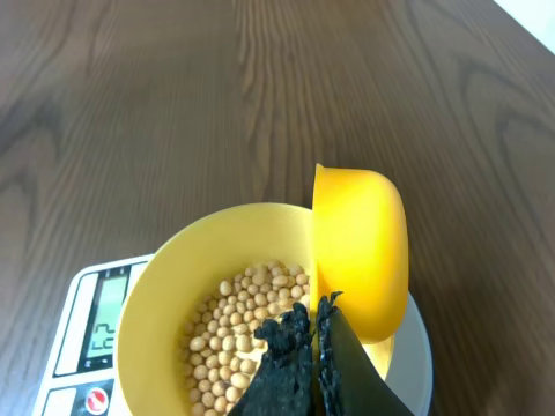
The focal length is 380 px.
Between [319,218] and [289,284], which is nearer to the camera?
[319,218]

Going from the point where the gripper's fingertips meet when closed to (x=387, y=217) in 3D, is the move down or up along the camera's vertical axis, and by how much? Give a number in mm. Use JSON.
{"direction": "up", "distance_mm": 31}

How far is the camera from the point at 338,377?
0.206ft

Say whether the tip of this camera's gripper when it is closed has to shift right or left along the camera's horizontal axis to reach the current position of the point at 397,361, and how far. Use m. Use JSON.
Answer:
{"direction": "right", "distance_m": 0.055}

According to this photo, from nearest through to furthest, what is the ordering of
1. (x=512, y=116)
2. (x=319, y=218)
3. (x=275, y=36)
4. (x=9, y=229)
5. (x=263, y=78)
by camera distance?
(x=319, y=218)
(x=9, y=229)
(x=512, y=116)
(x=263, y=78)
(x=275, y=36)

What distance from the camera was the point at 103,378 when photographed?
217 millimetres

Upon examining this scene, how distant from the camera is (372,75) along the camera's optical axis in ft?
1.330

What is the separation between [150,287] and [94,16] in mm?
534

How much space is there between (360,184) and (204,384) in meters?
0.127

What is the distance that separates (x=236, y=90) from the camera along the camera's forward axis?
411mm

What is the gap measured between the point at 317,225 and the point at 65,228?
0.274 metres

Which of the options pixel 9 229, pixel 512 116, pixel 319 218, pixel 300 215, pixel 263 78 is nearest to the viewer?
pixel 319 218

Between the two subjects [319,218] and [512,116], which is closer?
[319,218]

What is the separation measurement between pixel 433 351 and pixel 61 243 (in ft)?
0.930

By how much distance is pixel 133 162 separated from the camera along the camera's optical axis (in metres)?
0.355

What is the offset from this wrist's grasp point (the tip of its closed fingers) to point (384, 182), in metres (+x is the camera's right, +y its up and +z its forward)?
(0.030, 0.043, 0.028)

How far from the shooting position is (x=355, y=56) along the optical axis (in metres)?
0.433

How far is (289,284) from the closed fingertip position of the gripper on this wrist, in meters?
0.115

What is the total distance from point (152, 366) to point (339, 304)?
0.359 feet

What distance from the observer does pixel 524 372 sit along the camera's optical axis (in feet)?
0.686

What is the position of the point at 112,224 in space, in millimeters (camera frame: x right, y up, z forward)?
(-133, -14, 312)

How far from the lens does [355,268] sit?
0.108 meters

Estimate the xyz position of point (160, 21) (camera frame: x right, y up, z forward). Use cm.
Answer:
(-16.3, 26.2, 53.2)

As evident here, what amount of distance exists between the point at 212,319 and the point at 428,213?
7.16 inches

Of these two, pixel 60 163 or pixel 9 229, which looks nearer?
pixel 9 229

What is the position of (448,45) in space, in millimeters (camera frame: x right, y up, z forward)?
(203, 193, 430)

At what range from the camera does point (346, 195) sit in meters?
0.117
